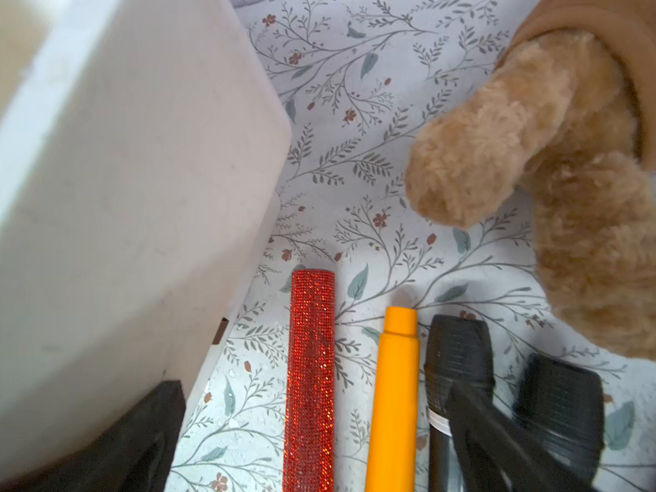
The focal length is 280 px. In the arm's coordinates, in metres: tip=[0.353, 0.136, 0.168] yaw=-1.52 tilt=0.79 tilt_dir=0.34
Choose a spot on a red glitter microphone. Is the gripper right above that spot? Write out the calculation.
Red glitter microphone: at (308, 451)
Spot straight below the gripper: (366, 358)
Error right in the image ~ -0.042 m
Error up in the image ~ -0.060 m
Image right, in the arm's axes = (cos(yaw), sin(yaw)) = (cos(-1.52), sin(-1.52)) = (0.051, -0.999)
Image up, in the arm's axes = (-sin(yaw), cos(yaw)) = (0.999, 0.051)
Move = error right * image right + error up * image up = -0.042 * (0.051, -0.999) + (-0.060) * (0.999, 0.051) = (-0.062, 0.039) m
Goal = tip + move = (0.353, 0.136) + (-0.062, 0.039) = (0.291, 0.175) m
Length of the move = sqrt((-0.062)**2 + 0.039**2) = 0.073 m
Lined up (within 0.02 m)? 0.073 >= 0.02, so no
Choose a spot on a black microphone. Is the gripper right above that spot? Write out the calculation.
Black microphone: at (459, 359)
Spot straight below the gripper: (366, 358)
Error right in the image ~ 0.066 m
Error up in the image ~ 0.005 m
Image right, in the arm's axes = (cos(yaw), sin(yaw)) = (cos(-1.52), sin(-1.52)) = (0.051, -0.999)
Image up, in the arm's axes = (-sin(yaw), cos(yaw)) = (0.999, 0.051)
Move = error right * image right + error up * image up = 0.066 * (0.051, -0.999) + 0.005 * (0.999, 0.051) = (0.008, -0.066) m
Goal = tip + move = (0.353, 0.136) + (0.008, -0.066) = (0.361, 0.070) m
Length of the move = sqrt(0.008**2 + (-0.066)**2) = 0.066 m
Lined up (within 0.02 m)? 0.066 >= 0.02, so no
